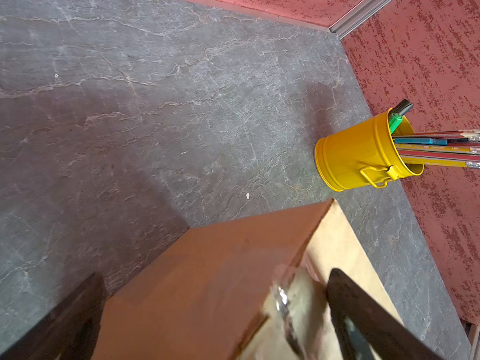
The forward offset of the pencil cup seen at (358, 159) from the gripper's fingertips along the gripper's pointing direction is 9.2 inches.
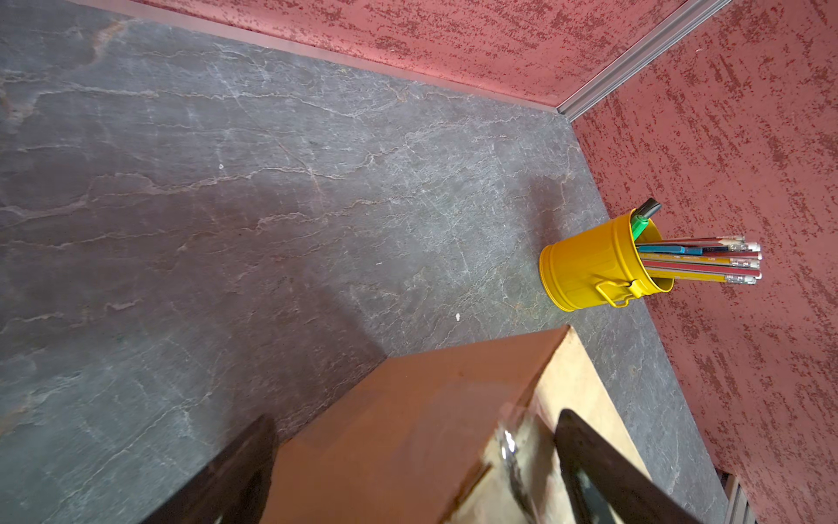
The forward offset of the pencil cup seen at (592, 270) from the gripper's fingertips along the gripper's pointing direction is 9.4 inches.
